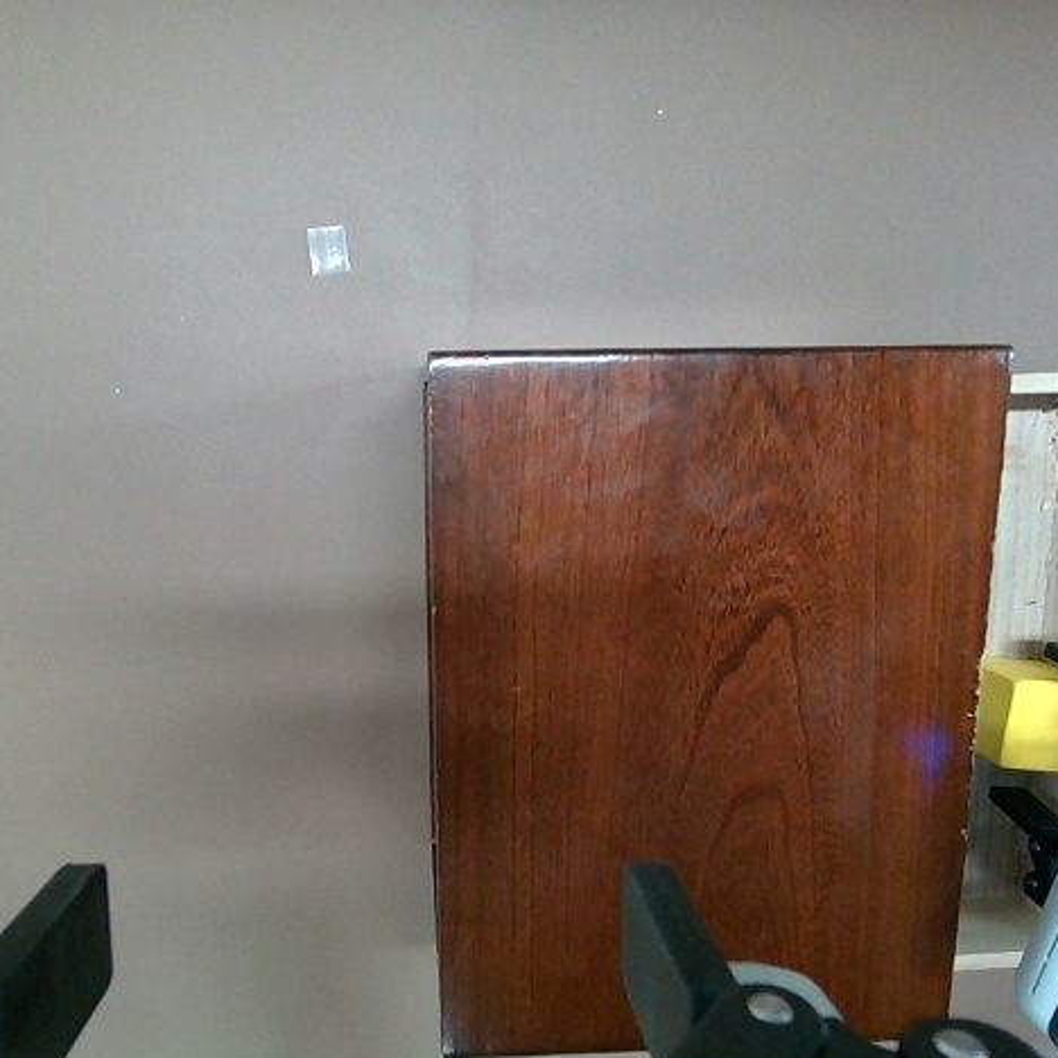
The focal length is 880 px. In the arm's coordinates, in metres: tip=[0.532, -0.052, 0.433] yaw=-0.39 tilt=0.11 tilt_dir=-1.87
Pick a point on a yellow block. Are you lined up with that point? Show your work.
Yellow block: at (1036, 710)
Where the gripper would land: (400, 517)
Offset right in the picture ≈ 0.332 m
Offset up in the picture ≈ -0.083 m
Picture right, in the arm's axes = (cos(yaw), sin(yaw)) = (cos(-0.39), sin(-0.39)) = (0.925, -0.380)
Picture up, in the arm's axes = (-sin(yaw), cos(yaw)) = (0.380, 0.925)
Move = offset right · picture right + offset up · picture up = 0.332 · (0.925, -0.380) + (-0.083) · (0.380, 0.925) = (0.276, -0.203) m
Target = tip + move = (0.532, -0.052) + (0.276, -0.203) = (0.808, -0.255) m
Distance to move = √(0.276² + (-0.203)²) = 0.343 m
Lined up (within 0.02 m)? 0.343 ≥ 0.02, so no
